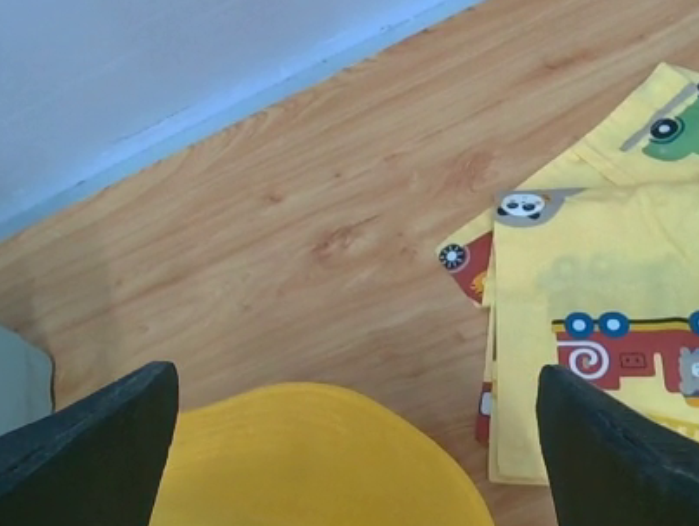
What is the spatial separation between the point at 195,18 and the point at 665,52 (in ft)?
1.185

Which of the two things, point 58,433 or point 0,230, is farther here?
point 0,230

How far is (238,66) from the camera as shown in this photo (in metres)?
0.597

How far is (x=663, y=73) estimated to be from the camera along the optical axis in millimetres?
484

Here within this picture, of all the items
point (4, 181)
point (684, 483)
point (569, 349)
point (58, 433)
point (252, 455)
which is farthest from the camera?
point (4, 181)

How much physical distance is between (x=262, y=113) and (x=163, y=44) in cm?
9.7

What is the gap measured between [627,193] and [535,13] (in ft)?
0.625

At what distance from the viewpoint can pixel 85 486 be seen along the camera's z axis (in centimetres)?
10.6

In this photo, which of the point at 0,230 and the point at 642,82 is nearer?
the point at 642,82

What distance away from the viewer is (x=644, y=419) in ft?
0.346

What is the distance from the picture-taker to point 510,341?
1.472 ft

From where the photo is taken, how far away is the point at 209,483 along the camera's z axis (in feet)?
0.964

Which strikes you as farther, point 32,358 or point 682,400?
point 32,358

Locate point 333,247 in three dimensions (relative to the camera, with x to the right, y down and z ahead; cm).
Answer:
(-1.1, -1.2, 52.8)

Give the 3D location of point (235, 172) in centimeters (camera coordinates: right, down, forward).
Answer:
(-9.7, -7.6, 58.3)

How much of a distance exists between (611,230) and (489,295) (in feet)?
0.302

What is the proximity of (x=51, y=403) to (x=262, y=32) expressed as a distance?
0.350 m

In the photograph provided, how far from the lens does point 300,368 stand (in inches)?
19.67

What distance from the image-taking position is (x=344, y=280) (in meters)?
0.515

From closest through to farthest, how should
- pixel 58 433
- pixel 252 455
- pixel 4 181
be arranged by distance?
1. pixel 58 433
2. pixel 252 455
3. pixel 4 181

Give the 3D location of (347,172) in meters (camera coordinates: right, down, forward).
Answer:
(-0.001, -0.072, 0.549)

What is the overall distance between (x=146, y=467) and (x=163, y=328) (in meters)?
0.431

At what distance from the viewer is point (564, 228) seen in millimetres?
452
